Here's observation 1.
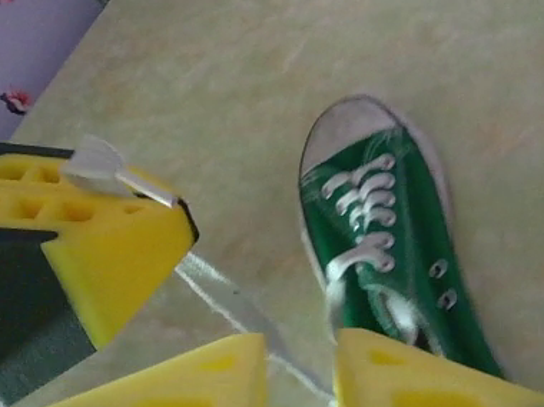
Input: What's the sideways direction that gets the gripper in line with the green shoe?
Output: right
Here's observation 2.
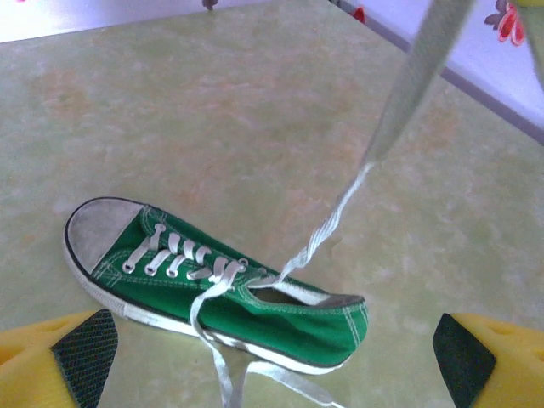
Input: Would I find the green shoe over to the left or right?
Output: left
